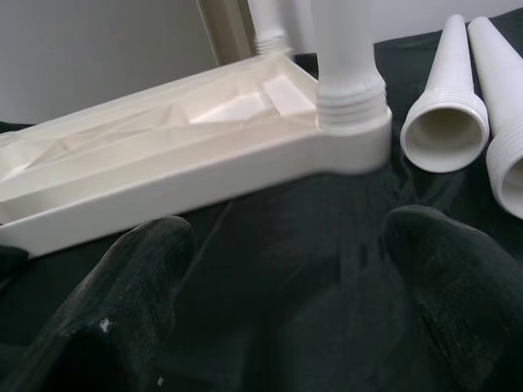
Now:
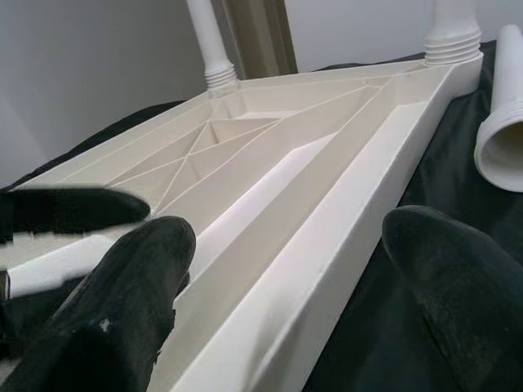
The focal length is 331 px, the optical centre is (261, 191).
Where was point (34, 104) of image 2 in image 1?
out of view
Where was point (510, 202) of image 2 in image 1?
[435, 180]
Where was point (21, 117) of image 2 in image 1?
out of view
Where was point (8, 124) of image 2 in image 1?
out of view
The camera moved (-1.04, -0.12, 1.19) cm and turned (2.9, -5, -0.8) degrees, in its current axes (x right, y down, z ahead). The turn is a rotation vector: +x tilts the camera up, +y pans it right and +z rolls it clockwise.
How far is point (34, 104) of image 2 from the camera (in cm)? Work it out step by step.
Same point in image 1: out of view, so can't triangulate
Depth: about 85.8 cm
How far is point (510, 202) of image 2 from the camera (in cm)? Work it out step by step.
Same point in image 1: (435, 180)
Lens distortion: small
Without the rotation = (435, 180) rotated by (-2.9, 5, 0.8) degrees = (474, 199)
Parallax in x = 474 - 510 = -36 px
Pixels from centre = 474 - 261 = 213 px
Depth = (focal length * move right - pixels from centre * move ahead) / parallax = (331 * (-1.04) - 213 * 1.19) / (-36) = (-344.24 - 253.47) / (-36) = -597.71 / (-36) = 16.6 cm
